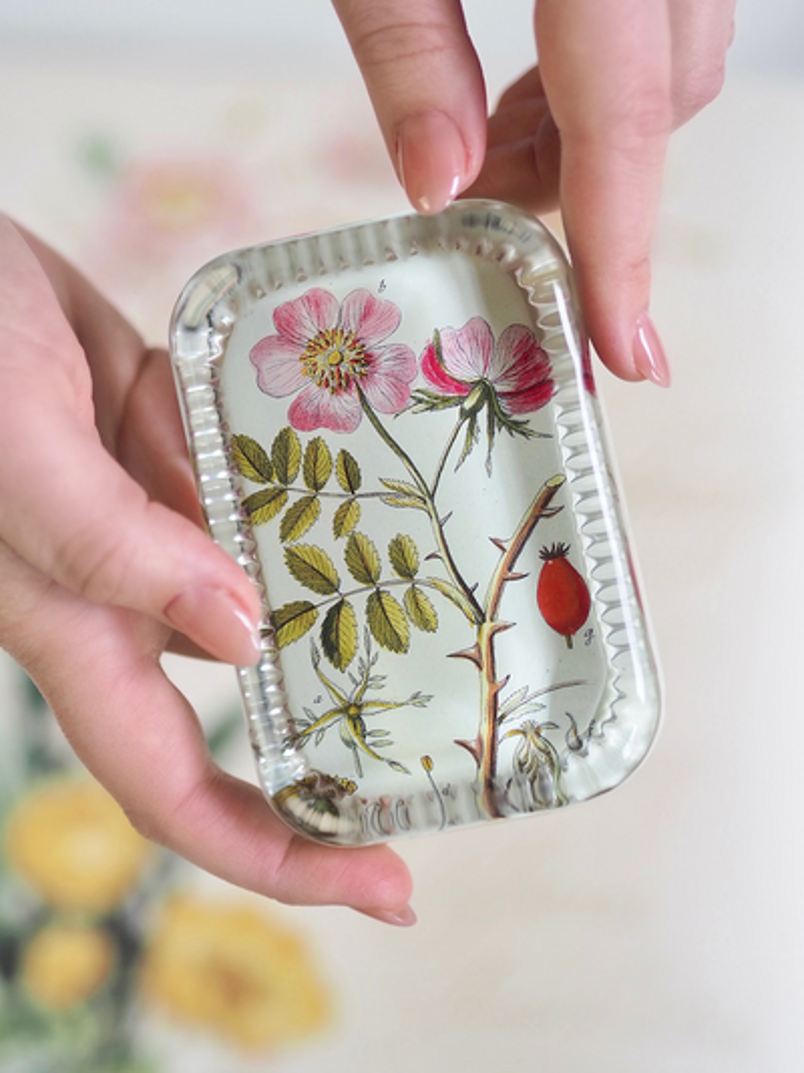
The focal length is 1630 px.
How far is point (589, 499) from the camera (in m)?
0.26
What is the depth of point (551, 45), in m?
0.24
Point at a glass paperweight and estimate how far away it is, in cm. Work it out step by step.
Position in the image: (419, 521)
Endpoints: (358, 226), (485, 816)
Size in the image = sqrt((485 - 358)^2 + (816 - 226)^2) = 604 px
Actual size ≈ 9.6 cm
Distance from the camera = focal length * actual size / size in the image = 1630 * 9.6 / 604 = 25.9 cm
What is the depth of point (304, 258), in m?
0.26
